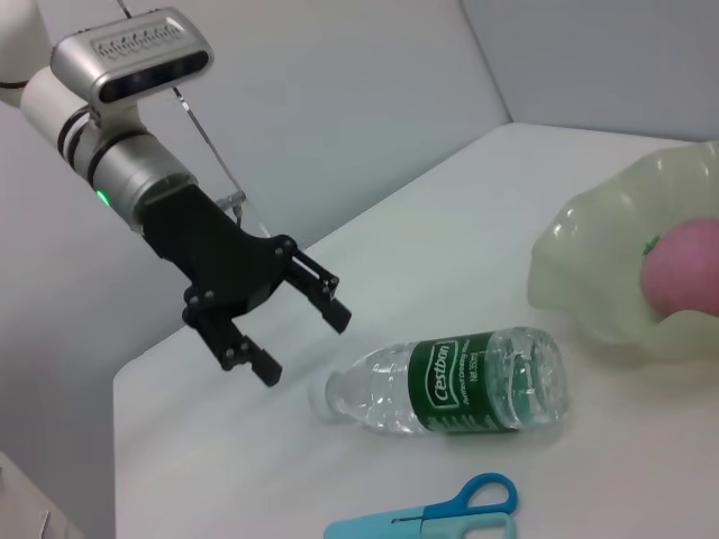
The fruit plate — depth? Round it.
Around 19 inches.

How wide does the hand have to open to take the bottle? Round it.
Something like 2 inches.

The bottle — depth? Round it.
Looks like 15 inches.

